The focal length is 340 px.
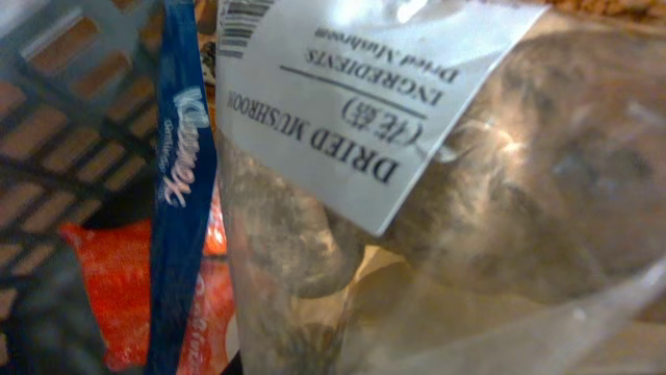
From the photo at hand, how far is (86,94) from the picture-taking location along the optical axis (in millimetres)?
157

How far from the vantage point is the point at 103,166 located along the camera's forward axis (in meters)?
0.194

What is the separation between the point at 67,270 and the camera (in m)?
0.216

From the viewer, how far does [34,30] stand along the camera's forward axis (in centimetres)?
12.5

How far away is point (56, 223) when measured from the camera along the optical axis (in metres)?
0.196

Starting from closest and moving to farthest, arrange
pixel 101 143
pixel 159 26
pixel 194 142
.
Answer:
pixel 194 142 → pixel 159 26 → pixel 101 143

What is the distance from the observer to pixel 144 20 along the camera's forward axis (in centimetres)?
15.2

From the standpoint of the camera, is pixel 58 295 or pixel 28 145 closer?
pixel 28 145

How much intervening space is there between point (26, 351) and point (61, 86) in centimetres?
17.3

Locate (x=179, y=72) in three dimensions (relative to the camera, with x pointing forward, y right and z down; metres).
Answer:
(0.137, -0.063, -0.047)

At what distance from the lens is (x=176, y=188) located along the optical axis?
0.446ft

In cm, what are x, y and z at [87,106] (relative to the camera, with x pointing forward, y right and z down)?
(16.2, -11.9, -3.9)

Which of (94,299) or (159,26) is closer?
(159,26)

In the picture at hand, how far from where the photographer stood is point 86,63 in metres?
0.147

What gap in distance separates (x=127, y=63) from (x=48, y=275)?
150 mm

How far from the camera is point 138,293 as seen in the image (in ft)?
0.630

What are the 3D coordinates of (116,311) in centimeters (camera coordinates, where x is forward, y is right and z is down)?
(19.4, -12.7, 7.2)

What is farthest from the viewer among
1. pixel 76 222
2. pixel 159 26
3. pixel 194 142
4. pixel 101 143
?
pixel 76 222

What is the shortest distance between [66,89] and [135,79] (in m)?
0.031

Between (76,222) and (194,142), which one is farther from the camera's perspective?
(76,222)

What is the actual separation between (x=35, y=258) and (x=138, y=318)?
7.5 centimetres

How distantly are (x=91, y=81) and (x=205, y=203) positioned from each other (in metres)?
0.084

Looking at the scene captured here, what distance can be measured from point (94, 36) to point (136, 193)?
0.352 ft
